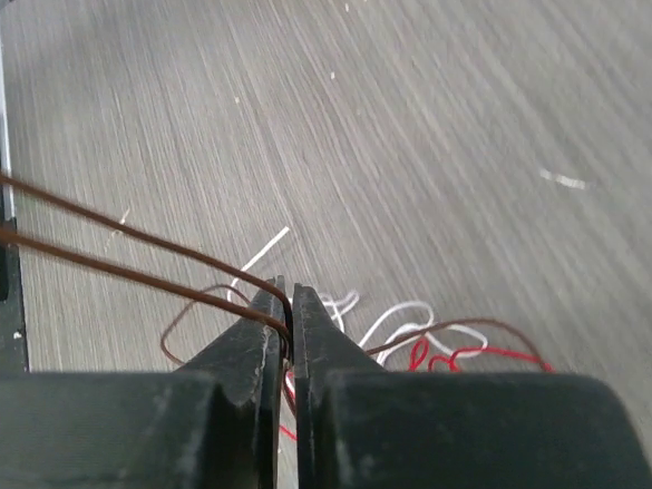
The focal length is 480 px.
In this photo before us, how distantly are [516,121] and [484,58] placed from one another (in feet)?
0.159

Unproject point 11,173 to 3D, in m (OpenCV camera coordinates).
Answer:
(-0.278, -0.063, 0.407)

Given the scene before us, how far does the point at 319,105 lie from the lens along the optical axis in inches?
12.81

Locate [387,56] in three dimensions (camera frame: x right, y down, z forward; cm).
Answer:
(4.0, -12.5, 32.0)

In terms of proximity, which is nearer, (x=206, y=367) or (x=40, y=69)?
(x=206, y=367)

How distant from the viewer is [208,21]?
382 mm

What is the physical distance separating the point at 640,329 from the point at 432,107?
16.3cm

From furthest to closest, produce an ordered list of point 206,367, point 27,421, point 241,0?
point 241,0
point 206,367
point 27,421

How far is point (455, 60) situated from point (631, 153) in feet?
0.370

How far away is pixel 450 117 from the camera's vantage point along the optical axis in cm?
29.4

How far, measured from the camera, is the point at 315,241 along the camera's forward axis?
0.298 meters

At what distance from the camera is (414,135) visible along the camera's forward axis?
0.978ft

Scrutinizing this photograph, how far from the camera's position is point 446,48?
30.8 cm

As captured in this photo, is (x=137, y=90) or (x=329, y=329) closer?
(x=329, y=329)

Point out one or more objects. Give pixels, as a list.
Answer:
- dark brown cable (55, 247)

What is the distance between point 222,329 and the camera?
0.301m

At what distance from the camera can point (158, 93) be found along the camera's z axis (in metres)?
0.377

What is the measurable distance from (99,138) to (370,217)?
24.2cm
